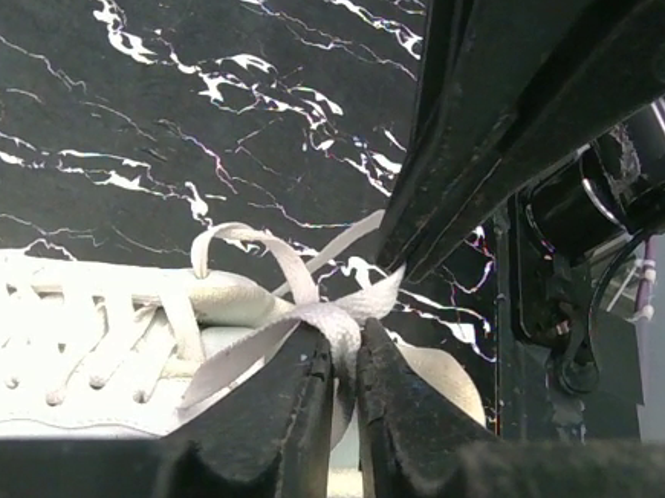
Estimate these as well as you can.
> Looking at this photo, what's the depth of the surface at [563, 410]?
Around 0.414 m.
> Distance of the surface at [645, 23] from camera < 0.23 m?
Yes.
> What depth does the camera see the surface at [26, 71] at?
Around 0.341 m.
> How far away does the surface at [652, 185] sit from the point where this was shot?
Around 0.374 m.
> Report the depth value at the surface at [534, 364].
Around 0.419 m.
> Q: distance between the surface at [274, 402] and the surface at [26, 71]?
Around 0.307 m.
